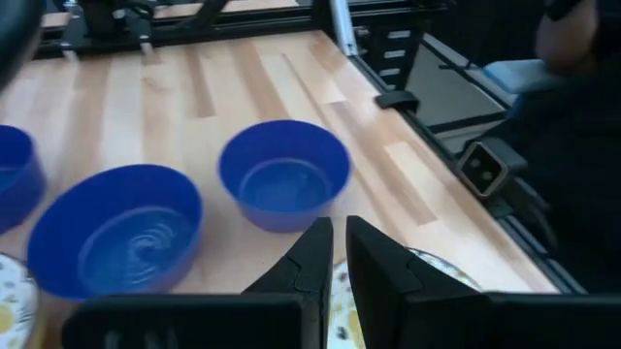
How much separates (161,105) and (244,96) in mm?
112

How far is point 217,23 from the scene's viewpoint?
0.572 meters

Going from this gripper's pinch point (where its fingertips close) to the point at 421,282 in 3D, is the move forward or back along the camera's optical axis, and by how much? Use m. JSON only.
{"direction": "back", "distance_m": 0.047}

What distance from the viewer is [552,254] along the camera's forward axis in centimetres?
29.5

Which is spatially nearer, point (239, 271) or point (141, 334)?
point (141, 334)

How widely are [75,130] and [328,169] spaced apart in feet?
1.042

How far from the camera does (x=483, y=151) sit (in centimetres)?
31.8

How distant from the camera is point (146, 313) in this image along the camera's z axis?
0.035 m

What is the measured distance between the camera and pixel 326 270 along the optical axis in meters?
0.068

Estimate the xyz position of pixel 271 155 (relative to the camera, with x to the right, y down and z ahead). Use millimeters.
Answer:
(-46, -25, 351)

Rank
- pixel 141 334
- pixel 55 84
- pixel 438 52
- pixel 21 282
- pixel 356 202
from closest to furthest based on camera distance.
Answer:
pixel 141 334 → pixel 21 282 → pixel 356 202 → pixel 55 84 → pixel 438 52

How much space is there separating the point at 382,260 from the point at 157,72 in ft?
1.710

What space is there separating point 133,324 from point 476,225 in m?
0.338

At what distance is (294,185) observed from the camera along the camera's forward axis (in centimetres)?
33.8

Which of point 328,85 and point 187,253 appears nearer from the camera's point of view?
point 187,253

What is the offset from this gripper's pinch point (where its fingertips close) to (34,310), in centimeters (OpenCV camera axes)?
(-17.7, 6.1, 7.7)

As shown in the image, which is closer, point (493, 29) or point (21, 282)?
point (21, 282)

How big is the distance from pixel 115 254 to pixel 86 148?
0.163 meters

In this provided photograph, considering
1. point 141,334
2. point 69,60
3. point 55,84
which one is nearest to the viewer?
point 141,334

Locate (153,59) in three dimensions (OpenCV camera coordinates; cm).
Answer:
(-26.1, -19.4, 51.2)

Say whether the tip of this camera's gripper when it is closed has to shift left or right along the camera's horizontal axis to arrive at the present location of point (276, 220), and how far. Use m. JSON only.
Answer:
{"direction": "left", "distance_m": 0.042}

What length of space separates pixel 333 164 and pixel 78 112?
1.137 ft

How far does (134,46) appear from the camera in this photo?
517 millimetres

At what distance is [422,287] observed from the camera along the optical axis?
60mm

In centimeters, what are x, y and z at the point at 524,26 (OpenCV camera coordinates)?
(141.0, -100.7, 206.8)

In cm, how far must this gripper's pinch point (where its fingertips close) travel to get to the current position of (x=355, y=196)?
22.7

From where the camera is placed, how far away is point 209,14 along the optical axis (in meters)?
0.530
